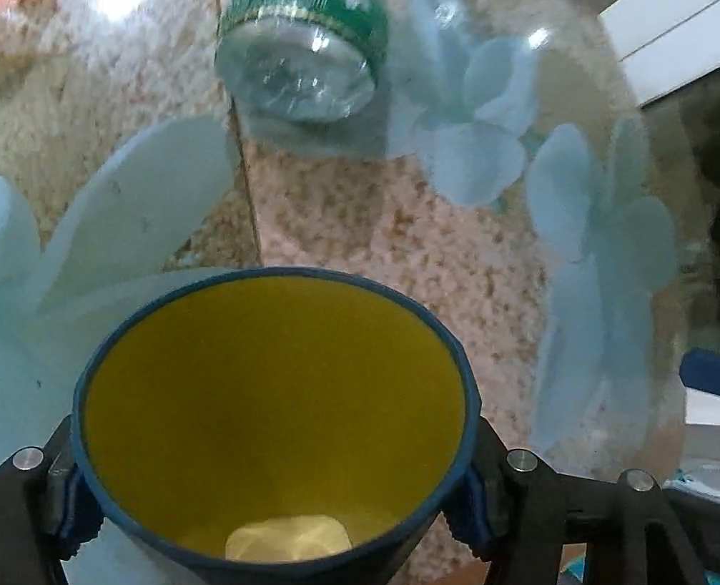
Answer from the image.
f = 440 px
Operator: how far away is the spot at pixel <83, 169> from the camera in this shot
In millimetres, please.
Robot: About 142 millimetres
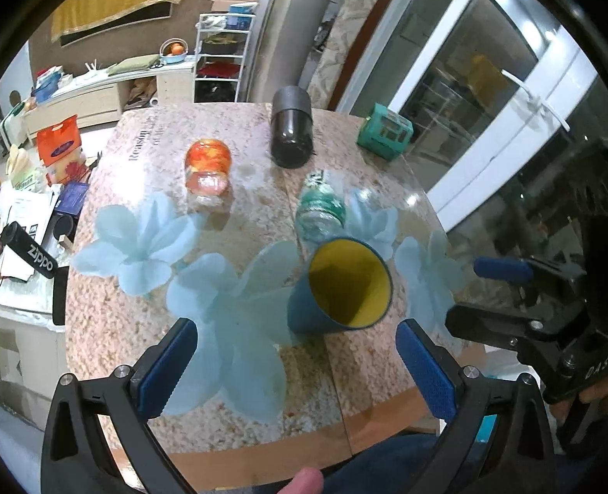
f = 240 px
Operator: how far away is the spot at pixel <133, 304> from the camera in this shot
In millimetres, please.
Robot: About 214 millimetres
